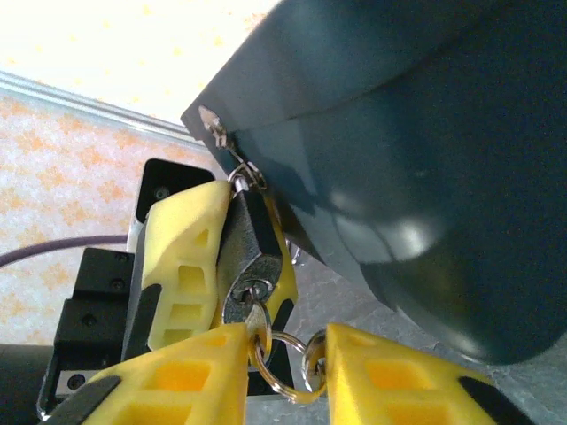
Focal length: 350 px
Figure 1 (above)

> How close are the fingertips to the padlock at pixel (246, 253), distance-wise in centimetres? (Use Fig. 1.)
2.6
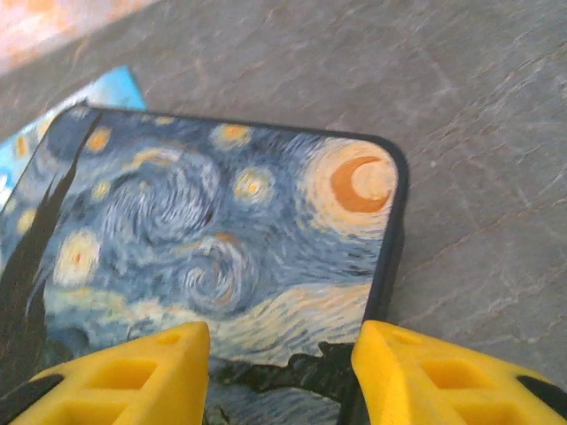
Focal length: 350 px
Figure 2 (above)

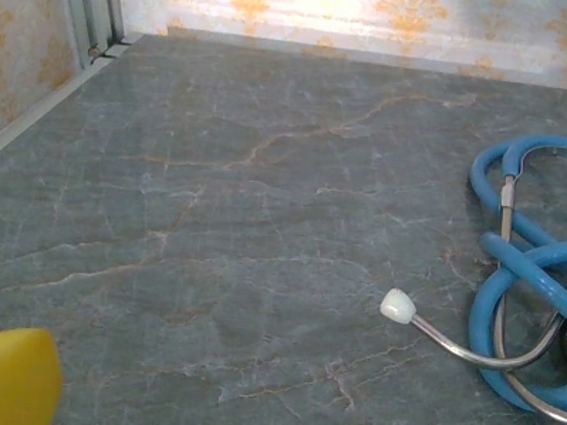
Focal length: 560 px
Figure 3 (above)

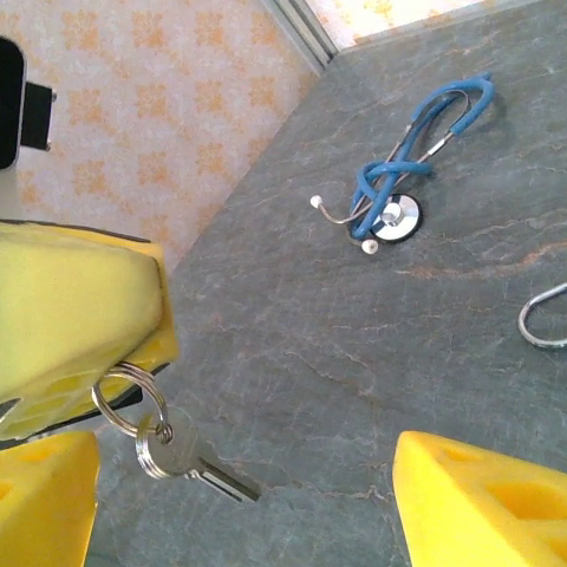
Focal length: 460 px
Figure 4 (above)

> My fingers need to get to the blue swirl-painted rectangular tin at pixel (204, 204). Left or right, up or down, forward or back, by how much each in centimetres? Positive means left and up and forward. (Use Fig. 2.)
(3.0, 1.9, 4.7)
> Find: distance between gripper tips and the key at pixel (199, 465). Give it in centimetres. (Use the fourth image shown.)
2.9
